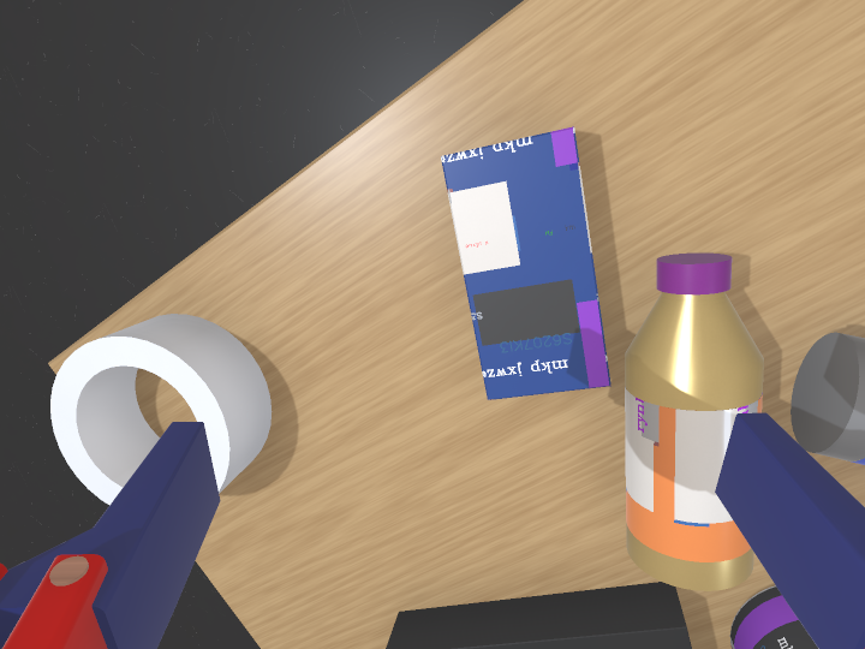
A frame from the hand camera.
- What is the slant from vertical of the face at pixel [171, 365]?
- 90 deg.
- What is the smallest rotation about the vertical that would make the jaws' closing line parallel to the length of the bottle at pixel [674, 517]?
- 85 deg.
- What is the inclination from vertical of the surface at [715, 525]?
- 79 deg.
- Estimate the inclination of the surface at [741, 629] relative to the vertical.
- 0 deg.
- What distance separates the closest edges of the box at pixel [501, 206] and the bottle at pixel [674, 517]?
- 0.006 m.
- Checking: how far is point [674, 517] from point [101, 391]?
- 0.311 m.
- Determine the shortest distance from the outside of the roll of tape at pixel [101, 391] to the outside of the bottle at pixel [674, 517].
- 0.200 m.
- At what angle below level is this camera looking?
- 71 deg.
